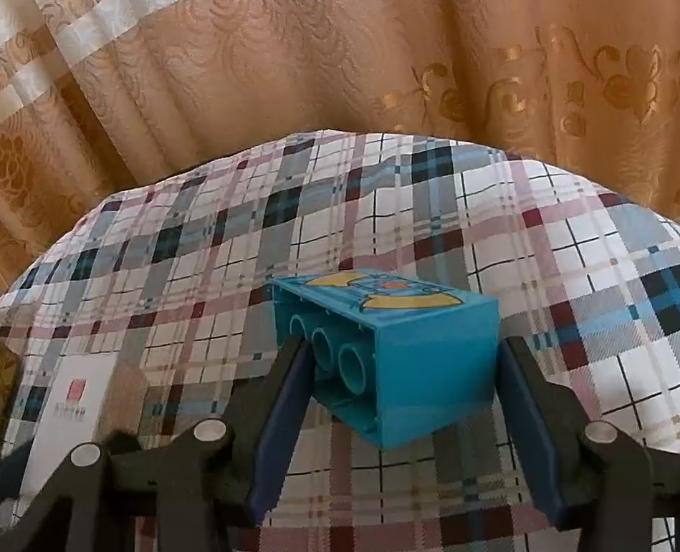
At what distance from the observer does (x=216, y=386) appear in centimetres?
18.0

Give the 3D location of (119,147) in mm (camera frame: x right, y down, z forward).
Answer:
(-216, -115, 372)

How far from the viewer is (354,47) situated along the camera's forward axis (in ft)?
0.816

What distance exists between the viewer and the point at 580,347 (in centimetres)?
12.5

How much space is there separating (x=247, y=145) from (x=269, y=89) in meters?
0.051

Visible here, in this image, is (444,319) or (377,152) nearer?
(444,319)

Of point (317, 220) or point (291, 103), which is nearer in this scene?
point (317, 220)

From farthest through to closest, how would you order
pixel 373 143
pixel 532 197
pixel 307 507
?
pixel 373 143
pixel 532 197
pixel 307 507

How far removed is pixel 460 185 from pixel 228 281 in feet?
0.401

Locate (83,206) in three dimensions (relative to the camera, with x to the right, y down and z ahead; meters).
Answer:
(-0.343, -0.081, 0.507)

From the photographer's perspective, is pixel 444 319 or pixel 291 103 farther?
pixel 291 103

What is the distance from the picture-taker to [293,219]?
22.4 cm

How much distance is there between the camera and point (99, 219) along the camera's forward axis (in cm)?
30.6

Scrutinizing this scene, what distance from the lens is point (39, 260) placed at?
1.042ft

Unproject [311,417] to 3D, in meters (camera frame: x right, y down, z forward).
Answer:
(-0.011, 0.051, 0.154)

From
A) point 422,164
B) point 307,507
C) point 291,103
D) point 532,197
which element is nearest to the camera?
point 307,507

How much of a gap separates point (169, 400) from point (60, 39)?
32.8 centimetres

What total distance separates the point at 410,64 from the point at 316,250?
14.6cm

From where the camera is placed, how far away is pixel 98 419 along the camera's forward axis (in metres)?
0.157

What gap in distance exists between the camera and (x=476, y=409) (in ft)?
0.351

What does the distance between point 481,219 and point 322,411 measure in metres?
0.099

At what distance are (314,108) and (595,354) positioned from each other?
25.9 cm

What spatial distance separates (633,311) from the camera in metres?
0.121
